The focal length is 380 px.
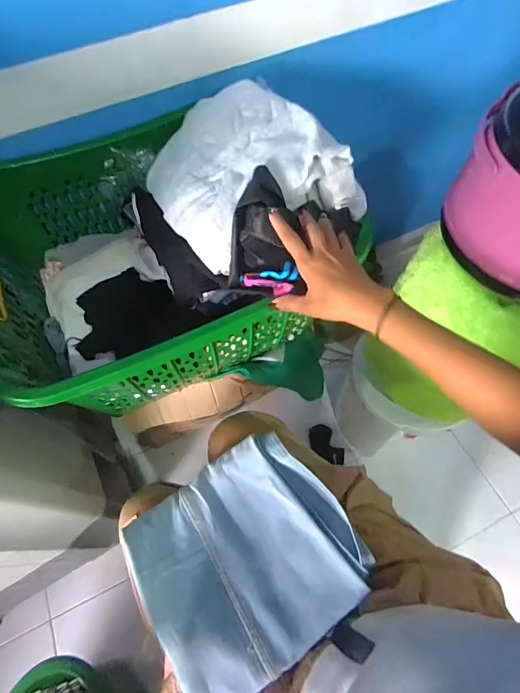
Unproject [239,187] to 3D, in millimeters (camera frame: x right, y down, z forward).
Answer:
(-28, -218, 521)

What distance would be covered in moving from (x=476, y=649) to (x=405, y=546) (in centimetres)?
27.7

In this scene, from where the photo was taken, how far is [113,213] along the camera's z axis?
0.77 m

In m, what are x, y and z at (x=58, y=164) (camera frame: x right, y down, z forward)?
(-0.350, -0.316, 0.654)

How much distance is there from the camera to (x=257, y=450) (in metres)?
0.51

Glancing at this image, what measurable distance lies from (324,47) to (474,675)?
1.21 metres

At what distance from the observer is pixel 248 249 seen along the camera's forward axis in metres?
0.50

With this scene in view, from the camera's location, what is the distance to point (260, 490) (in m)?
0.49

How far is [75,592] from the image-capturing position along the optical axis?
103.0 cm

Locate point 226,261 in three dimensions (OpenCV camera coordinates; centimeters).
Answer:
(-4.7, -11.8, 53.0)

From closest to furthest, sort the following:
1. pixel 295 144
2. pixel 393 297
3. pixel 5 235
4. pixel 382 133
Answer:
1. pixel 393 297
2. pixel 295 144
3. pixel 5 235
4. pixel 382 133

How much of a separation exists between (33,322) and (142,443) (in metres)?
0.58

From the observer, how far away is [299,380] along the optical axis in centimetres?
81.3

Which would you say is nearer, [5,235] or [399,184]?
[5,235]

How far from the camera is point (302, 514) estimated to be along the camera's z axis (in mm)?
466

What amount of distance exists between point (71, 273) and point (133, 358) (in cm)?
33.8

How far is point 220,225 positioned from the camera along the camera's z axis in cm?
51.9

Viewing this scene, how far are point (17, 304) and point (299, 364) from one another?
527 mm

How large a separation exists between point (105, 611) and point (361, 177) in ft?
4.68

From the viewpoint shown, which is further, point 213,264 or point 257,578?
point 213,264

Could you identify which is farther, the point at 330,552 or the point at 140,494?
the point at 140,494

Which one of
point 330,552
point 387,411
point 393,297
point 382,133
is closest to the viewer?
point 393,297

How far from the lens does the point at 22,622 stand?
3.213 ft
